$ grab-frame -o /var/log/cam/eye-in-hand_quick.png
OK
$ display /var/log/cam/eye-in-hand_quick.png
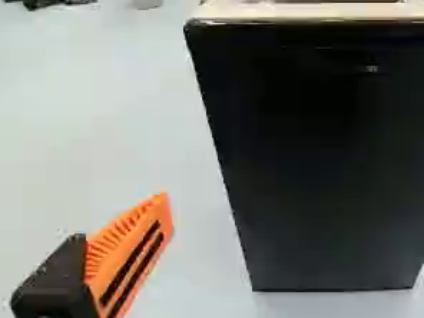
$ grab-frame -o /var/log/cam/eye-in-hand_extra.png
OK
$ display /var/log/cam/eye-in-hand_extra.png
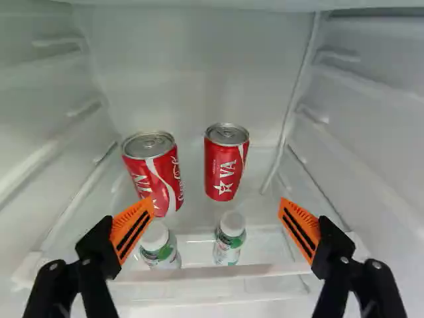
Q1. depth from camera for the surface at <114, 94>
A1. 1.0 ft

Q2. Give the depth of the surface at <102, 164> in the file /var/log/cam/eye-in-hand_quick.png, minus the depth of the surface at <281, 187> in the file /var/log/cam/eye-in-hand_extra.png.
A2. 3.9 ft

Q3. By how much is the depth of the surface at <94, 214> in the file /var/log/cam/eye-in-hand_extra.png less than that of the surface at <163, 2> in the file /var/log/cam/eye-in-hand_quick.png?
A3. 8.7 ft

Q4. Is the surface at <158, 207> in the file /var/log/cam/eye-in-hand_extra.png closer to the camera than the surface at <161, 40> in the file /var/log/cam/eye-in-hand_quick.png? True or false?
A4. True

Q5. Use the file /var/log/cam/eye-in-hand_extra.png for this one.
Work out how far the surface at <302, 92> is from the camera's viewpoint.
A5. 1.1 ft

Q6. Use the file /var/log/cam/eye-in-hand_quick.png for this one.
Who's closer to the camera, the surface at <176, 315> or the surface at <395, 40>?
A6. The surface at <395, 40>

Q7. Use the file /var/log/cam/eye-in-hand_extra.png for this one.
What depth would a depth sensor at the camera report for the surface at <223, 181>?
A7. 0.7 ft

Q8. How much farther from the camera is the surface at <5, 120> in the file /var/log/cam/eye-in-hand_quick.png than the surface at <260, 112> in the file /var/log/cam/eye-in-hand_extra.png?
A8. 5.3 ft

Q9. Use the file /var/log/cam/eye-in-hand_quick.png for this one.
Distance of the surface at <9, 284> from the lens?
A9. 4.1 ft

